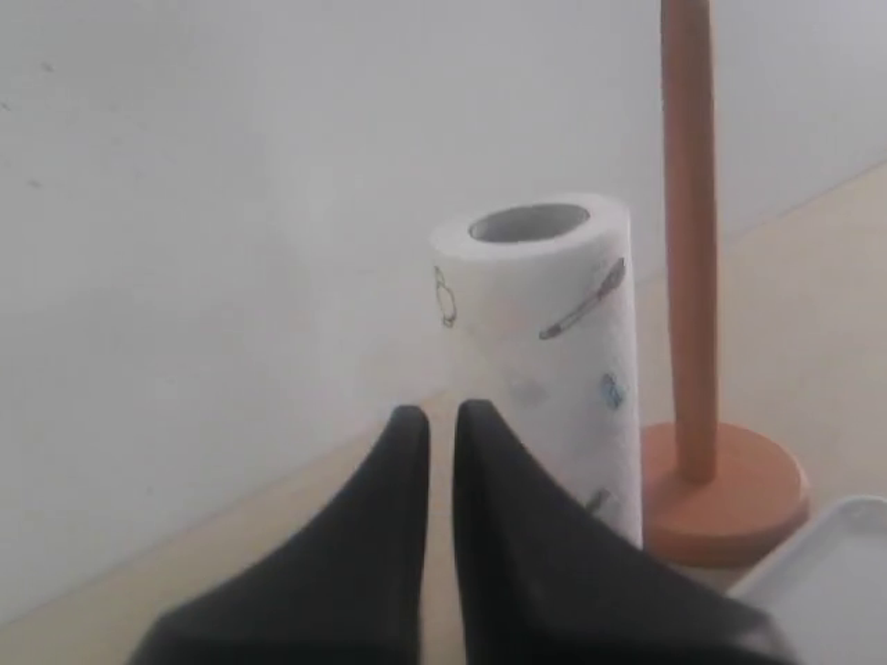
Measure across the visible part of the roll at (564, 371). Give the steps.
True size ≈ 7.5 cm
Edge pixels: (447, 376), (637, 368)
Size in pixels = √((637 − 447)² + (376 − 368)²) = 190 px
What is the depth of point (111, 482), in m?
0.478
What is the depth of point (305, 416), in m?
0.559
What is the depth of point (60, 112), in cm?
40.7
